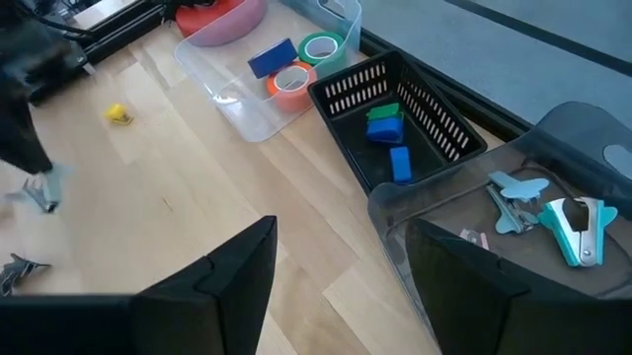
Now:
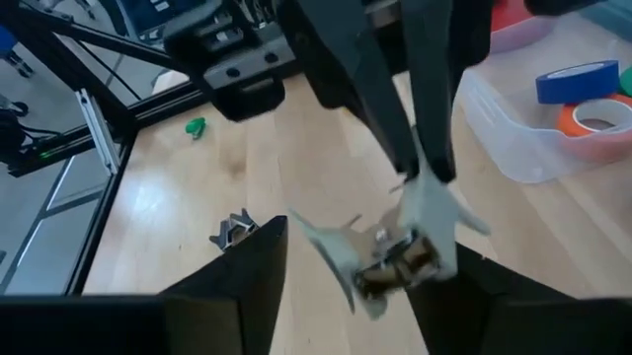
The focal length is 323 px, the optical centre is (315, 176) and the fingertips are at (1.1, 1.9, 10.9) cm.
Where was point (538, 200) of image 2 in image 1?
[270, 152]
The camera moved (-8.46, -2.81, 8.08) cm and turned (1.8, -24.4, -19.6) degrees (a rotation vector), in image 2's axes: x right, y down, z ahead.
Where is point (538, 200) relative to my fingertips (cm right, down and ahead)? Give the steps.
In image 1: (270, 152)
Lens distortion: small
Without the rotation = (270, 152) rotated by (-1.8, 24.4, 19.6) degrees = (417, 171)
Parallax in x = 417 − 538 = -121 px
Pixels from centre = 417 − 315 = 102 px
Depth = (focal length × move right − pixels from centre × move ahead) ÷ parallax = (323 × (-8.46) − 102 × 8.08) ÷ (-121) = (-2732.58 − 824.16) ÷ (-121) = -3556.74 ÷ (-121) = 29.4 cm
Right of the camera ≈ 20.6 cm
Down from the camera ≈ 2.3 cm
Offset = (right, down, depth) − fingertips = (20.6, 2.3, 29.4) − (1.1, 1.9, 10.9) = (19.5, 0.4, 18.5) cm
Would closing now pinch that exact spot? no
